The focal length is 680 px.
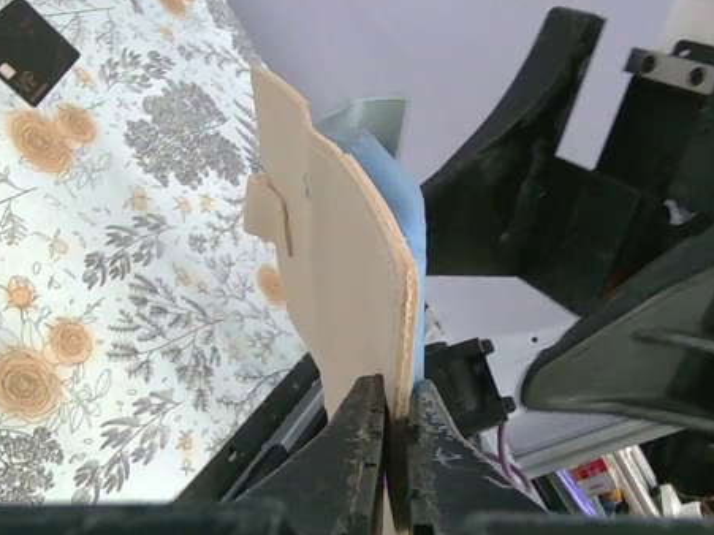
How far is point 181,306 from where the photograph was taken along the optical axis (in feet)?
1.646

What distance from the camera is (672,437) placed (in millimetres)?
1428

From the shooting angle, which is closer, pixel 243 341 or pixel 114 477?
pixel 114 477

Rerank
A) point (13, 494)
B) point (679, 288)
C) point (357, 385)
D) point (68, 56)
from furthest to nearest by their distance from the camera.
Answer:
point (68, 56)
point (13, 494)
point (679, 288)
point (357, 385)

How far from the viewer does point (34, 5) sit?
0.520 meters

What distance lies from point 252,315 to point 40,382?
7.99 inches

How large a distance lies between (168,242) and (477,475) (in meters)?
0.465

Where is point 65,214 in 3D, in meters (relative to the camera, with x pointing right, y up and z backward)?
(-0.187, 0.033, -0.454)

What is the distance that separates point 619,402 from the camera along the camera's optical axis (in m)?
0.173

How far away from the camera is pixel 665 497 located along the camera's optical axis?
1.343 m

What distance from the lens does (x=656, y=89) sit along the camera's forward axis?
0.236 meters

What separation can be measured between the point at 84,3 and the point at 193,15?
15.4 cm

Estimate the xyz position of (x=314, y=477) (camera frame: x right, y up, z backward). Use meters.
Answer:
(-0.005, -0.027, -0.087)

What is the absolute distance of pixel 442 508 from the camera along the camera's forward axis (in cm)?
7.5

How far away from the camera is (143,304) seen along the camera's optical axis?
471 mm

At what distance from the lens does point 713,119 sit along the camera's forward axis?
20.5cm

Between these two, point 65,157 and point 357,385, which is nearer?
point 357,385

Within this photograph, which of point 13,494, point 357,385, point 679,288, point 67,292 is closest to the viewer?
point 357,385

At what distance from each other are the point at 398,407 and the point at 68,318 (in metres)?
0.343

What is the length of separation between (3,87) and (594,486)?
929mm

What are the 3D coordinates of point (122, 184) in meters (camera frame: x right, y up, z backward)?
(-0.169, 0.060, -0.511)

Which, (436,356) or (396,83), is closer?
(436,356)

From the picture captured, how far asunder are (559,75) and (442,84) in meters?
0.551
